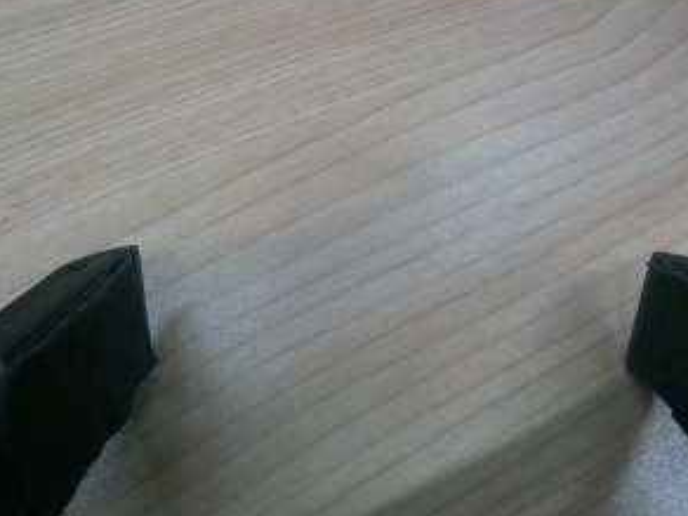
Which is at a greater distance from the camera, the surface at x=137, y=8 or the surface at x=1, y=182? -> the surface at x=137, y=8
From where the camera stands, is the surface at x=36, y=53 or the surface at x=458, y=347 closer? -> the surface at x=458, y=347
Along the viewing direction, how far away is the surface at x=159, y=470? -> 9.2 cm
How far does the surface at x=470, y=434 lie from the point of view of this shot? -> 9.6 cm
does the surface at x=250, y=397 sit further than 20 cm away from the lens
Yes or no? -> no
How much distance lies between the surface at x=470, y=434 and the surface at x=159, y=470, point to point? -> 5.7 cm
